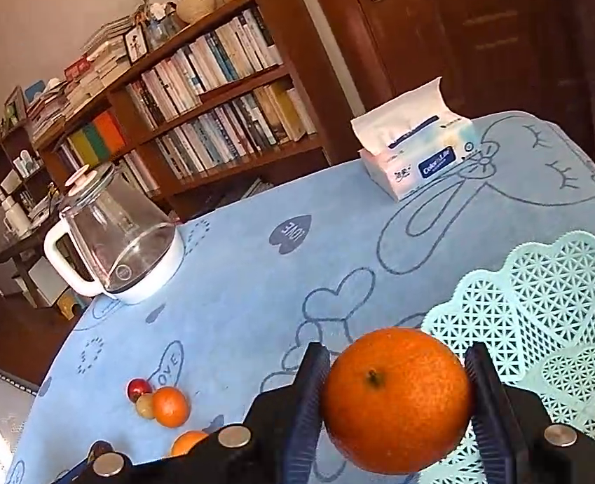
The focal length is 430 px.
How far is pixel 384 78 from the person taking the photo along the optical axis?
1.38 metres

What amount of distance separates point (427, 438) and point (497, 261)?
0.29m

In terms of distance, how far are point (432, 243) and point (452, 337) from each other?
15.1cm

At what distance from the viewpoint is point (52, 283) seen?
301.4 centimetres

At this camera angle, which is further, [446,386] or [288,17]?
[288,17]

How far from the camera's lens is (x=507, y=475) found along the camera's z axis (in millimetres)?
65

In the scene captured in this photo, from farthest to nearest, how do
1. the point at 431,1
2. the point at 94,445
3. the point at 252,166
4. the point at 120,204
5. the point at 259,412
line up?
1. the point at 252,166
2. the point at 431,1
3. the point at 120,204
4. the point at 94,445
5. the point at 259,412

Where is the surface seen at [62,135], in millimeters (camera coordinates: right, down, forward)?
(-1227, -526, 1919)

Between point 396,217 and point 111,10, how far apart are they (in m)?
1.71

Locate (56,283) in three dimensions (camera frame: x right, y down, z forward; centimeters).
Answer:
(-194.5, 31.2, 303.9)

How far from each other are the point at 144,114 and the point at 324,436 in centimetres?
166.2

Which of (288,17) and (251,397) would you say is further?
(288,17)

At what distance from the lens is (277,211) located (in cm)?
62.4

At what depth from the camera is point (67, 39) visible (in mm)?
1726

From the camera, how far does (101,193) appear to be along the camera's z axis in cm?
58.4

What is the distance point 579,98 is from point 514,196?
1.06 meters

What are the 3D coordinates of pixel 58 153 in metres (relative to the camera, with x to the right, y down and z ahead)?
(-1.355, -0.473, 2.103)

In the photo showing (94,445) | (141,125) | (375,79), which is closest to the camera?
(94,445)

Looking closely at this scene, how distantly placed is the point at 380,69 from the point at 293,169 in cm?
47.8

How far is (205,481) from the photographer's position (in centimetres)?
6.7

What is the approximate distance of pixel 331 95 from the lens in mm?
1388

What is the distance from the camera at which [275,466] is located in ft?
0.25

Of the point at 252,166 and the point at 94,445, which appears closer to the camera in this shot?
the point at 94,445
